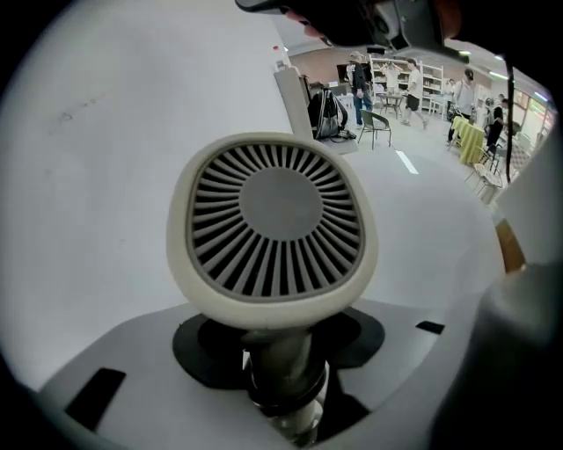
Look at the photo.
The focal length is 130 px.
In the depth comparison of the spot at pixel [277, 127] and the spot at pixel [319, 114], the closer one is the spot at pixel [277, 127].
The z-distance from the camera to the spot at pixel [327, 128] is 900 mm.
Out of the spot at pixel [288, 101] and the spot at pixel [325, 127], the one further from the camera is the spot at pixel [325, 127].
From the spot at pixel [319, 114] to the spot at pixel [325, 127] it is 109 mm.
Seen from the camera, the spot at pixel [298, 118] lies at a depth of 735 mm.
